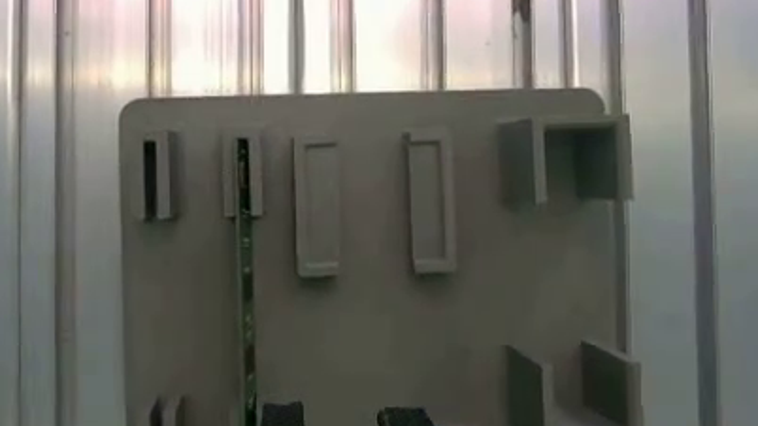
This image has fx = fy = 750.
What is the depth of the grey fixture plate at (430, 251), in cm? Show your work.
Physical span ≈ 20.7 cm
Edge pixels: (127, 344), (617, 330)
Span in the image = √((617 − 127)² + (344 − 330)²) = 490 px
Depth = focal length × physical span ÷ span in the image = 750 × 20.7 ÷ 490 = 31.7 cm
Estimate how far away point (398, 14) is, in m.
0.327
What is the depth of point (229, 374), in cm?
30.9
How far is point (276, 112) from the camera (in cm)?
31.5
